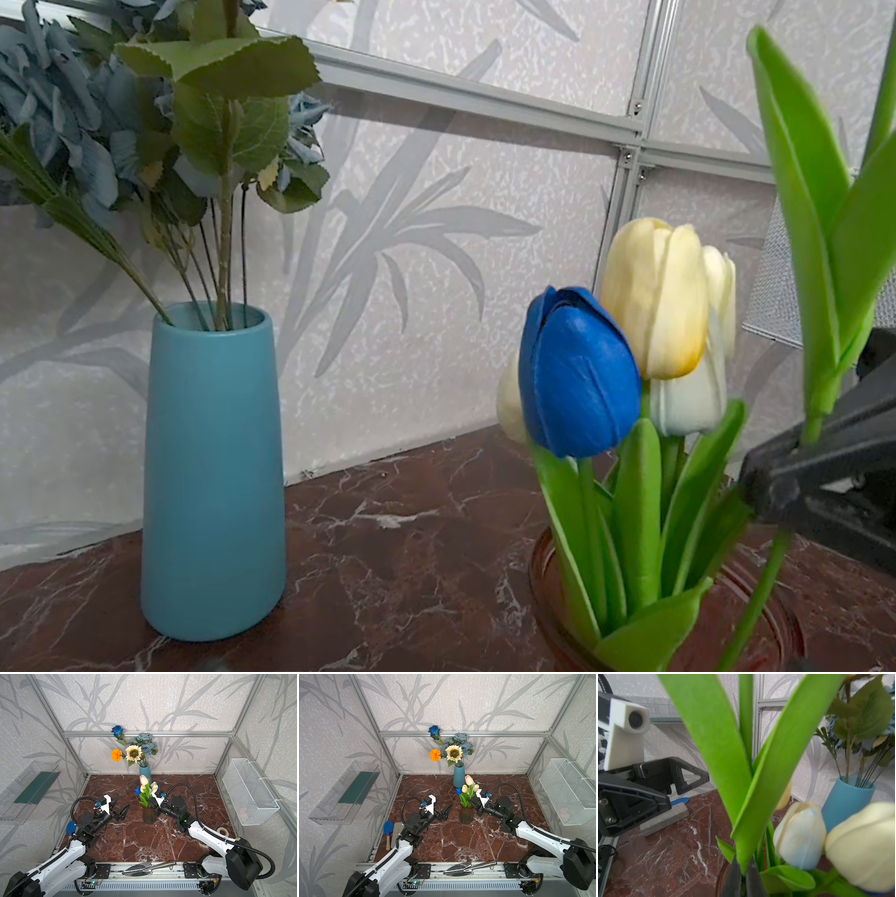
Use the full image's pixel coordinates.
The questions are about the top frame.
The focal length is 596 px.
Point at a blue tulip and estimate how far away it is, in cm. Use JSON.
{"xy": [578, 372], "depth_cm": 15.1}
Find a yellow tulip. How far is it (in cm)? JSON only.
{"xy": [655, 295], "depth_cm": 16.5}
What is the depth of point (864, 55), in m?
0.682
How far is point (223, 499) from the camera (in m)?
0.396
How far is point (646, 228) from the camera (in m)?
0.170
